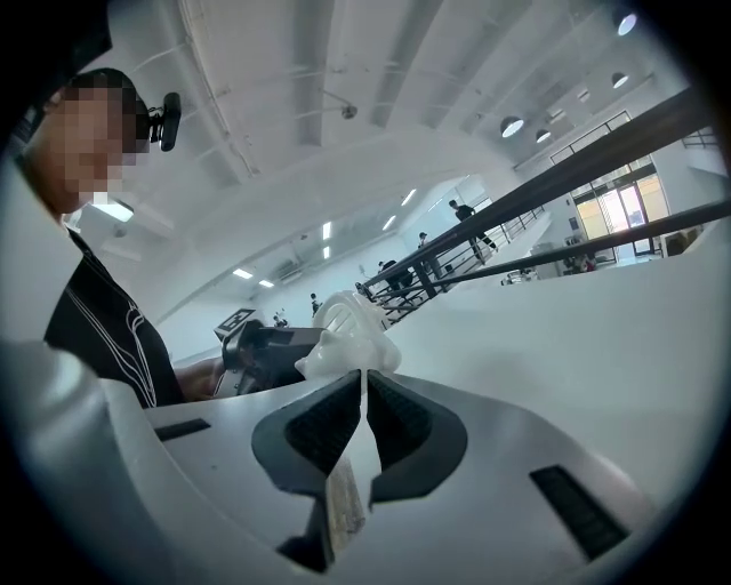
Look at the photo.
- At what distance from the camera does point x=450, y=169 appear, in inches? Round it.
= 131
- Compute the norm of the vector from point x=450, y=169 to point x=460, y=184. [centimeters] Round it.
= 225
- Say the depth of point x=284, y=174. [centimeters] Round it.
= 245
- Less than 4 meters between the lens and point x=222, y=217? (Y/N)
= Y
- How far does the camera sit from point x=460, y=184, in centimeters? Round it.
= 497
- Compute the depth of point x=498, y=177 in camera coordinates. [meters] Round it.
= 4.03
